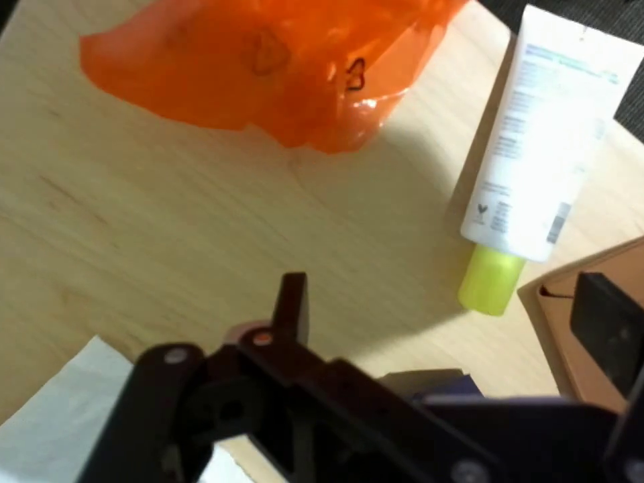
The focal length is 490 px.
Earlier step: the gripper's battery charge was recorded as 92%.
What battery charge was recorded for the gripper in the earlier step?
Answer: 92%
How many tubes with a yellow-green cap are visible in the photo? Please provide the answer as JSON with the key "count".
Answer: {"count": 1}
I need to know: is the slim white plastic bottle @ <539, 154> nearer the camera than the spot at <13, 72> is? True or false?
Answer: true
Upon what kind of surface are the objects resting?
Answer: The objects are resting on a light-coloured wooden surface.
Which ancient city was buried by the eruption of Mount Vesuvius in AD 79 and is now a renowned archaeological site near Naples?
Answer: The ancient city was Pompeii.
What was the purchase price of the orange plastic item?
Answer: The price of the orange plastic item cannot be determined from the photo.
